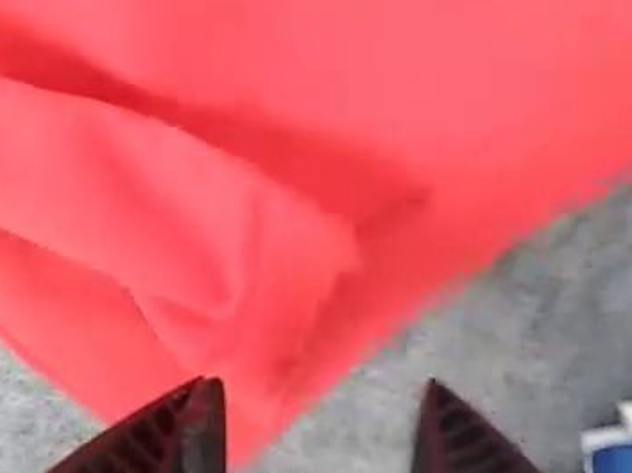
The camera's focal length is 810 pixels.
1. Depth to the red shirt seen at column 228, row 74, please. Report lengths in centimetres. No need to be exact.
16
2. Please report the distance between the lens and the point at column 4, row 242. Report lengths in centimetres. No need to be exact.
17
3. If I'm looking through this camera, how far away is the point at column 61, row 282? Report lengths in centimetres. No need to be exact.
17
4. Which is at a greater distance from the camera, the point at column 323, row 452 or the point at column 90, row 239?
point at column 323, row 452
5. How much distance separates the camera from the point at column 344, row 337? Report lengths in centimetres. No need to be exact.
18
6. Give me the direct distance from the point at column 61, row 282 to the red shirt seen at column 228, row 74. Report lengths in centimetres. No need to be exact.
6
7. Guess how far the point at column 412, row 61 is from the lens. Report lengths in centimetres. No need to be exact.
16
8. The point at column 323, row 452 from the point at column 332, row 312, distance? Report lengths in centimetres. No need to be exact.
4
